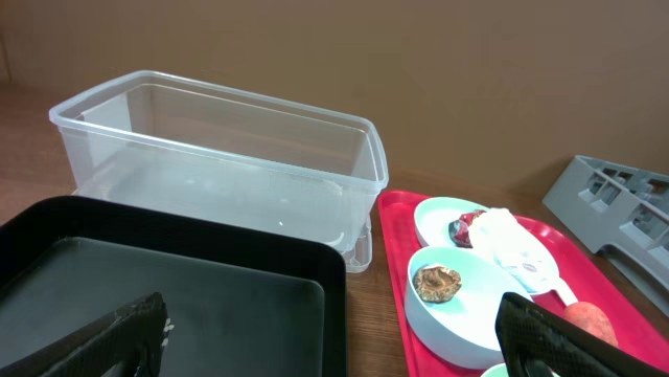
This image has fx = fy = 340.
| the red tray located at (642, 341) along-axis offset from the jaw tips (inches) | 7.3 |
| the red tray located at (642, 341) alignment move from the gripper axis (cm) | 33.3 right, then 23.5 down |
